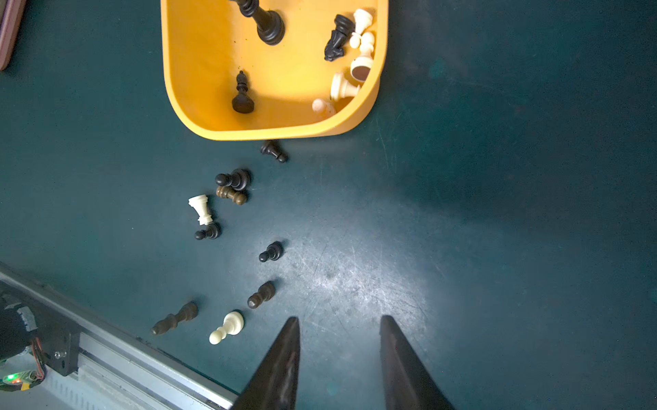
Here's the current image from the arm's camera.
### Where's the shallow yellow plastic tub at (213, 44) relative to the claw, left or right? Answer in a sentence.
Relative to the gripper, the shallow yellow plastic tub at (213, 44) is on the left.

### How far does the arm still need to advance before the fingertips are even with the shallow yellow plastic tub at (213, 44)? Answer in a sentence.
To be level with the shallow yellow plastic tub at (213, 44), the gripper must still advance 18.0 cm.

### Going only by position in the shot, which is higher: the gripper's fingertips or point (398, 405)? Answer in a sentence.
The gripper's fingertips are higher in the shot.

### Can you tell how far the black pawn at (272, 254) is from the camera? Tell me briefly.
The depth of the black pawn at (272, 254) is 22.7 cm.

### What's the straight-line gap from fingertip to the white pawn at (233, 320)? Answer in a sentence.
The Euclidean distance from the gripper fingertips to the white pawn at (233, 320) is 19.3 cm.

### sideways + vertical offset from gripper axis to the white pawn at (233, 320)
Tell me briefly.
It's 10.5 cm left and 12.6 cm down.

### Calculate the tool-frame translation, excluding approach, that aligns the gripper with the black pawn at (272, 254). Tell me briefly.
You'd move 6.0 cm left and 5.6 cm down.

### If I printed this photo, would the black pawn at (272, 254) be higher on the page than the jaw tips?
Yes.

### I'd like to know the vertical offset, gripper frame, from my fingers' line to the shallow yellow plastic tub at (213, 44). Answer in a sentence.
The gripper-frame vertical offset from the gripper line to the shallow yellow plastic tub at (213, 44) comes out to 11.4 cm up.

